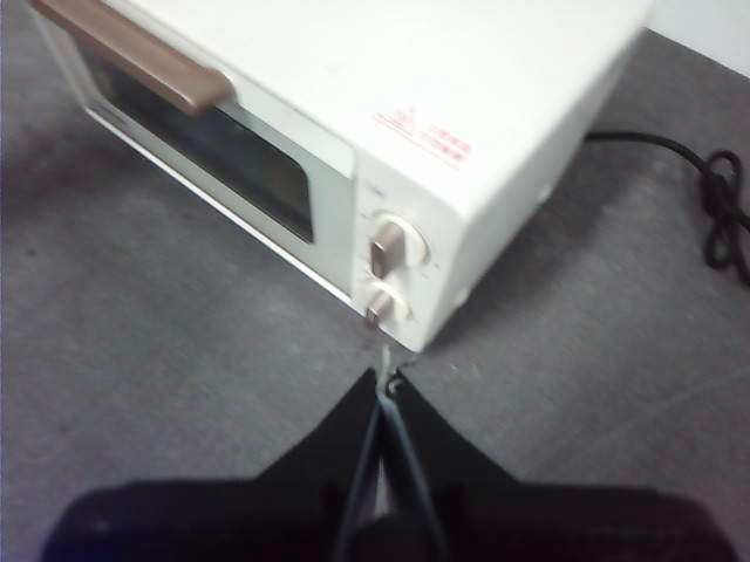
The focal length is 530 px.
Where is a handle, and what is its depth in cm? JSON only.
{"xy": [191, 87], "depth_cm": 26.3}
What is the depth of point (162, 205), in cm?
45.5
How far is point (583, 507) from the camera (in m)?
0.06
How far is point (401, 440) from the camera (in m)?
0.10
